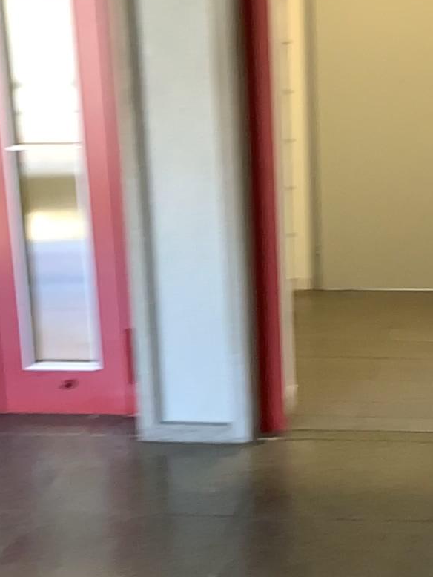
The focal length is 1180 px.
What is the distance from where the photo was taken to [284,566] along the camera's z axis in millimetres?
3396

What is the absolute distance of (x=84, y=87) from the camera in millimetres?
4404

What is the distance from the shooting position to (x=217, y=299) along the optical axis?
14.0 ft

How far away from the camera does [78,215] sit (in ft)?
15.1

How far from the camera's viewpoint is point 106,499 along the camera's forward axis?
12.9 feet

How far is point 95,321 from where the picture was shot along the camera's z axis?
4.64 meters

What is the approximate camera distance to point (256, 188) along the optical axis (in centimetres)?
422

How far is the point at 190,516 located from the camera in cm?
376

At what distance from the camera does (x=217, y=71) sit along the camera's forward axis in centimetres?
409
